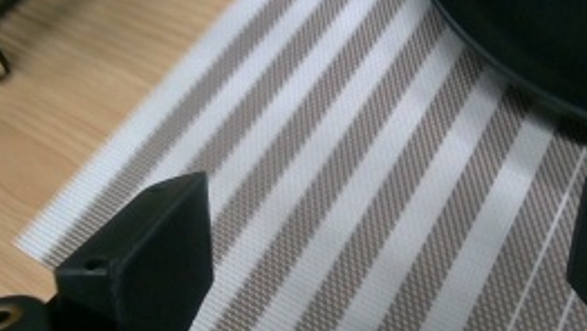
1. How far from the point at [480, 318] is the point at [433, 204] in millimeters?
40 mm
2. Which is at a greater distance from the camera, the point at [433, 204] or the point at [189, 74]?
The point at [189, 74]
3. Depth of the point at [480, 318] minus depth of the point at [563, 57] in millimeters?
-28 mm
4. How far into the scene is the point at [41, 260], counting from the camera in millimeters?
180 mm
